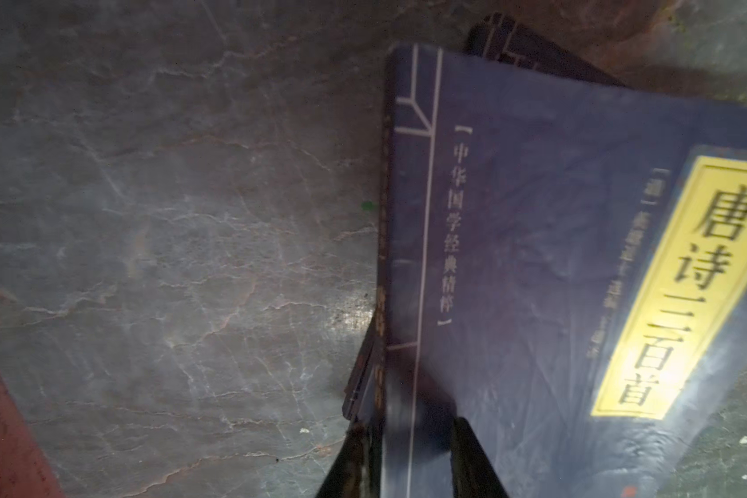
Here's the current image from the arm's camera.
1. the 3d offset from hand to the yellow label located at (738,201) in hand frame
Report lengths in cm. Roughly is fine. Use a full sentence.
Using the gripper's own axes, the move from the fingertips to the yellow label is 9 centimetres right, 6 centimetres up and 2 centimetres forward.
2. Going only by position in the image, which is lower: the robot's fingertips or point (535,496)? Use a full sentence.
In the image, point (535,496) appears lower than the robot's fingertips.
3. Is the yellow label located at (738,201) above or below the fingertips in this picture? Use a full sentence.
In the picture, the yellow label located at (738,201) is above the fingertips.
